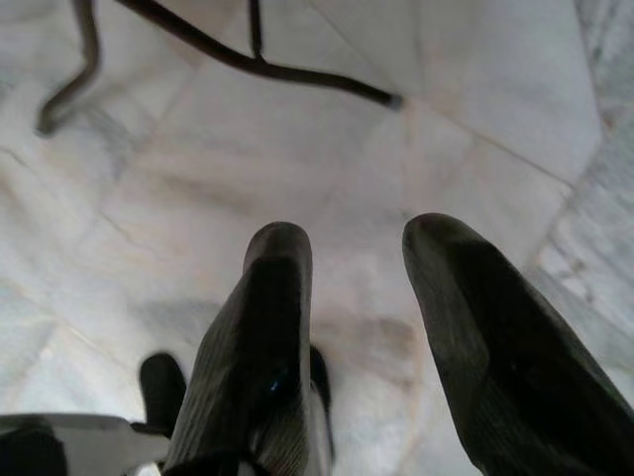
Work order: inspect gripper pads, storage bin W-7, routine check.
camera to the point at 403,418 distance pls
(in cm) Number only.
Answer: 59.3
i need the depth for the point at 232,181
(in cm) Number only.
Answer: 64.7
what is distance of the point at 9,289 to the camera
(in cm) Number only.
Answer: 67.4
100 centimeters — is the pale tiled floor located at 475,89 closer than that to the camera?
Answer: Yes
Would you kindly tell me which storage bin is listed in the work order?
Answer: The work order lists storage bin W-7.
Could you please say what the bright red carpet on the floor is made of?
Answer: There's no red carpet; the floor is pale, marble-like tile.
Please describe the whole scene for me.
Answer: The view looks down at a pale, marble-like tiled floor with grey and tan veining. Two dark, ridged gripper fingers reach in from the bottom, with a gap between them. Dark, curved metal legs of a piece of furniture stand at the top left, and a dark rounded shape is visible at the lower left.
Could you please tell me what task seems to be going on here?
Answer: No clear task; nothing is being gripped.
